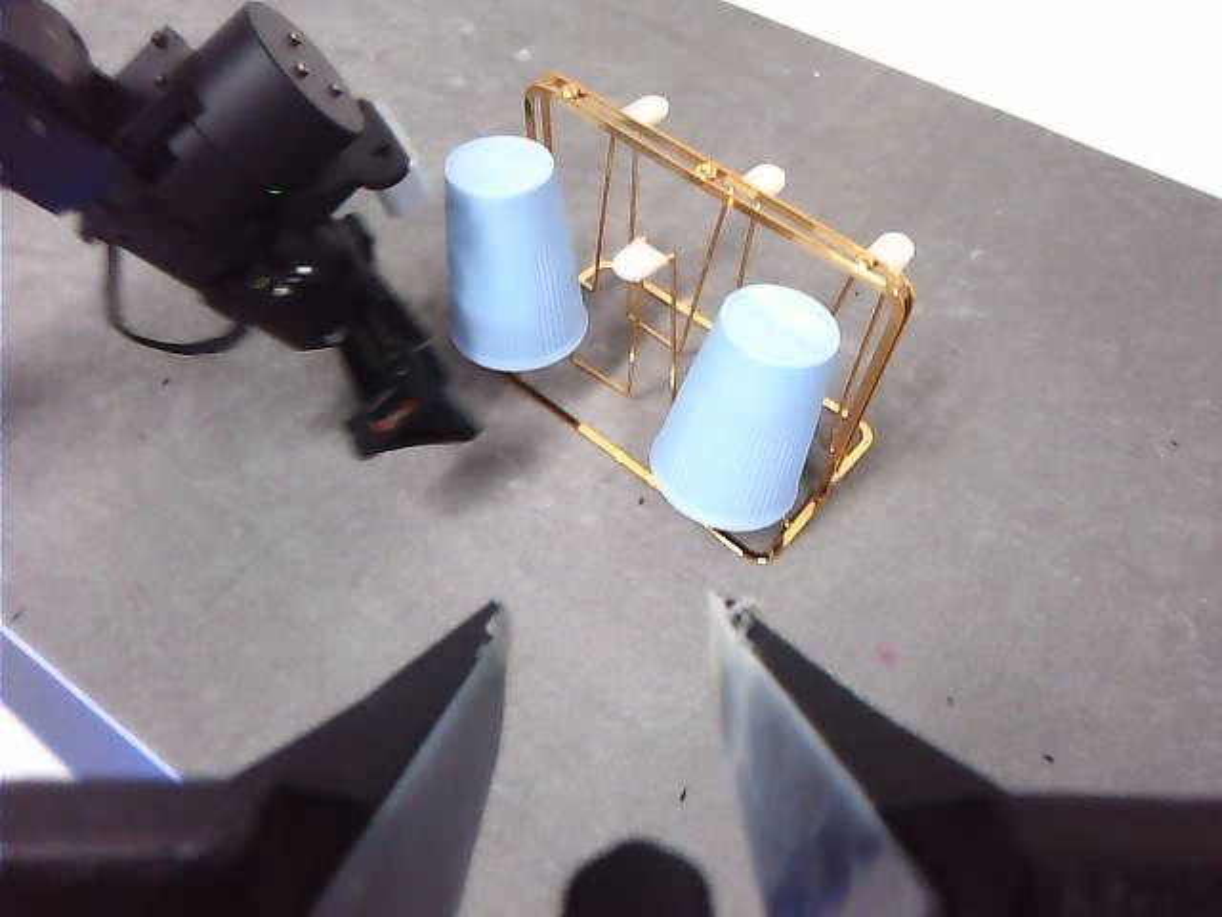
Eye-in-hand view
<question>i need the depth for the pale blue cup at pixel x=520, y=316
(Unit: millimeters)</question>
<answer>approx. 468 millimeters</answer>
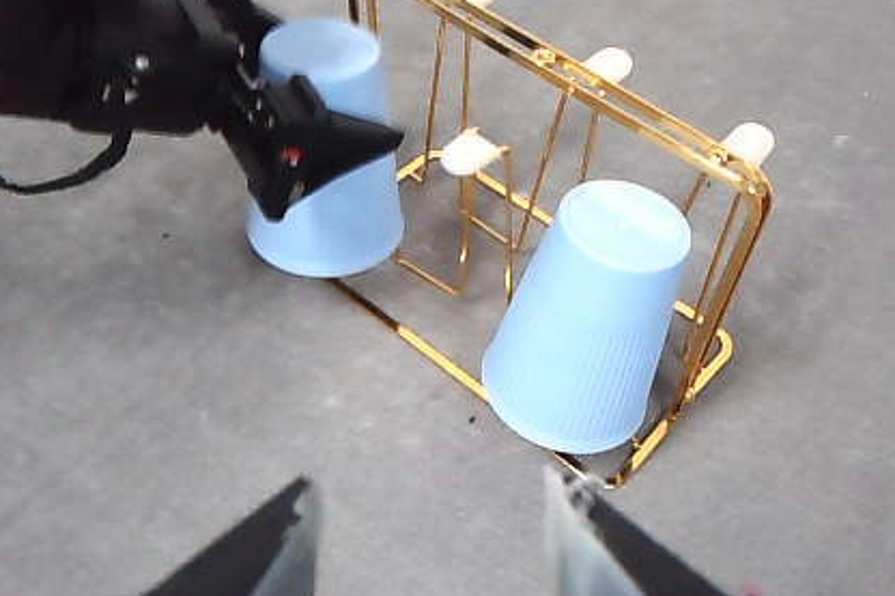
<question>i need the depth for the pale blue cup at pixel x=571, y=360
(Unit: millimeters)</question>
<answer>approx. 414 millimeters</answer>
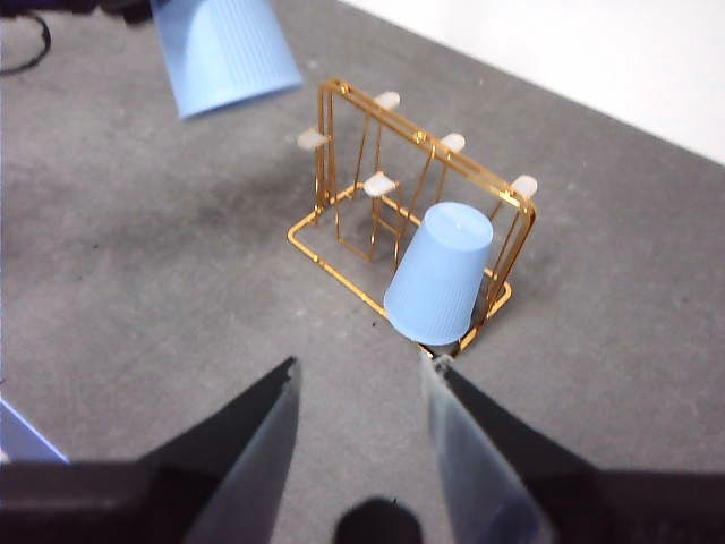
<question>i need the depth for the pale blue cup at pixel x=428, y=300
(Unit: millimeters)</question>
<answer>approx. 421 millimeters</answer>
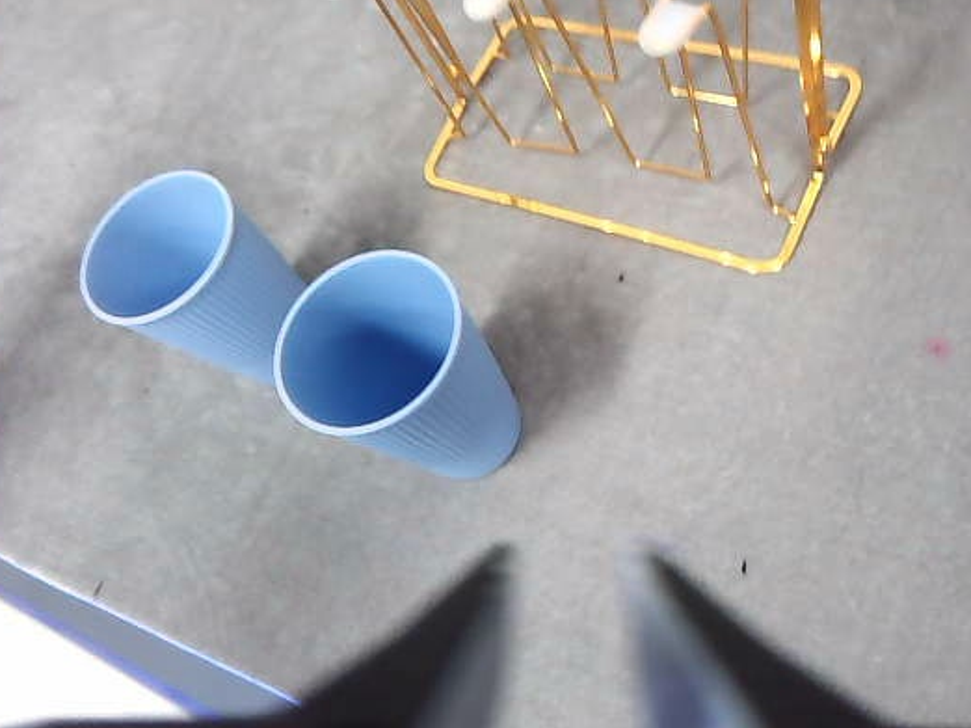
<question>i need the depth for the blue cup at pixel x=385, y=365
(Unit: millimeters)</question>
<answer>approx. 393 millimeters</answer>
